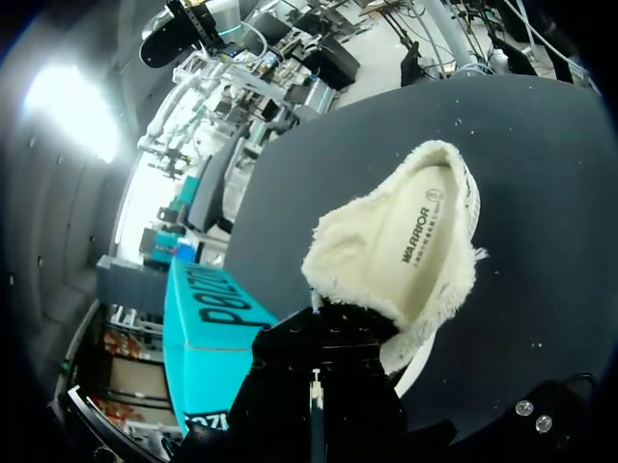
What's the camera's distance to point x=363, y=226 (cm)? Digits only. 13.6
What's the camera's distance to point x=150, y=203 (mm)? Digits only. 3429
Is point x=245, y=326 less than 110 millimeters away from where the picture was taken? No.
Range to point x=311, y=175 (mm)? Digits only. 346
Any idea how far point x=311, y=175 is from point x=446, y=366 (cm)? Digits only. 33.6
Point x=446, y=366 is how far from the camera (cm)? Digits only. 12.3
